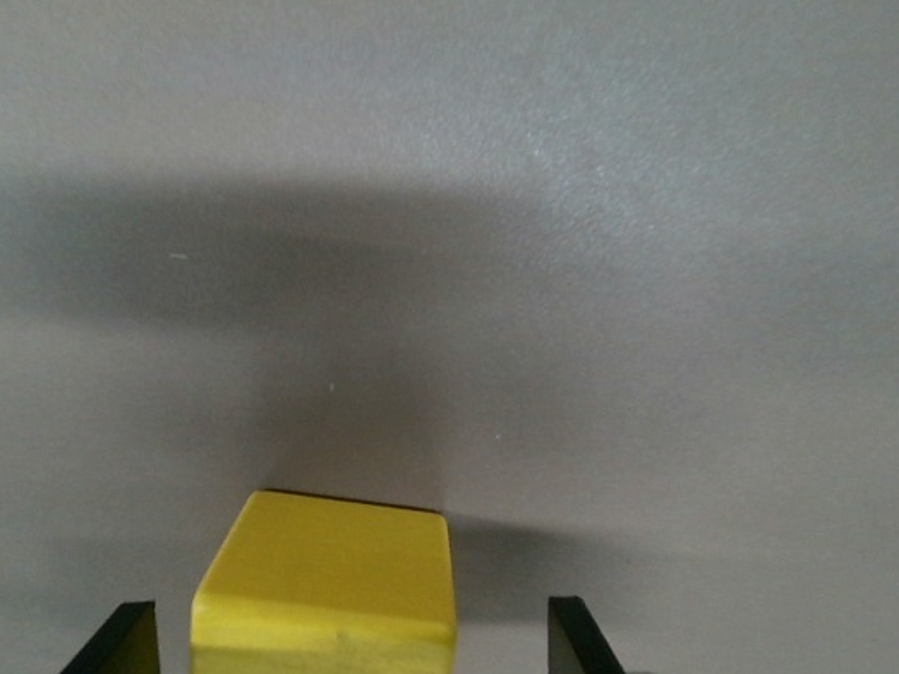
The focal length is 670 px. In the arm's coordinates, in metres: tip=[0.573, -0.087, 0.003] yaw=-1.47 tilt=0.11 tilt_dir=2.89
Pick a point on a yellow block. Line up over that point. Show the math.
Yellow block: pixel (321, 614)
Spot straight below the gripper: (353, 611)
Gap right in the image ~ -0.002 m
Gap up in the image ~ 0.024 m
Image right, in the arm's axes = (cos(yaw), sin(yaw)) = (cos(-1.47), sin(-1.47)) = (0.101, -0.995)
Image up, in the arm's axes = (-sin(yaw), cos(yaw)) = (0.995, 0.101)
Move = gap right * image right + gap up * image up = -0.002 * (0.101, -0.995) + 0.024 * (0.995, 0.101) = (0.024, 0.004) m
Target = tip + move = (0.573, -0.087) + (0.024, 0.004) = (0.597, -0.083) m
Distance to move = sqrt(0.024**2 + 0.004**2) = 0.024 m
Lined up before moving (within 0.02 m)? 0.024 >= 0.02, so no
